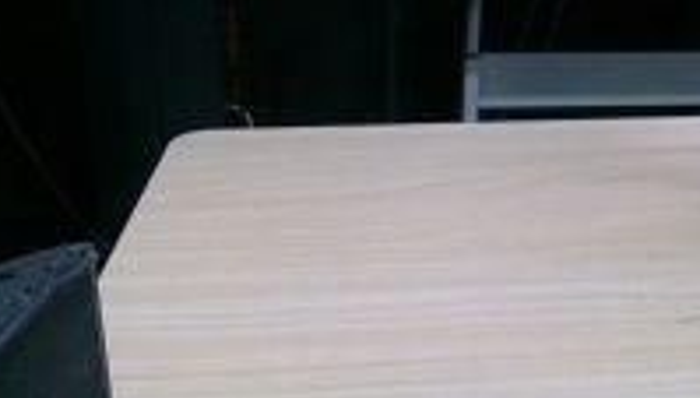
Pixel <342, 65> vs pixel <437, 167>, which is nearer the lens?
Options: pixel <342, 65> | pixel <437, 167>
pixel <437, 167>
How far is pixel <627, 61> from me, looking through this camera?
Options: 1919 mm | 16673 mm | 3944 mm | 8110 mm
1919 mm
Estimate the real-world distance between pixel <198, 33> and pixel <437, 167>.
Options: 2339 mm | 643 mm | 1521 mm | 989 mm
989 mm
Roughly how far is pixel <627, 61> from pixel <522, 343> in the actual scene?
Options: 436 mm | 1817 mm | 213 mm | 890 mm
1817 mm
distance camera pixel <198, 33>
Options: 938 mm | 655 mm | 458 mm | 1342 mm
1342 mm
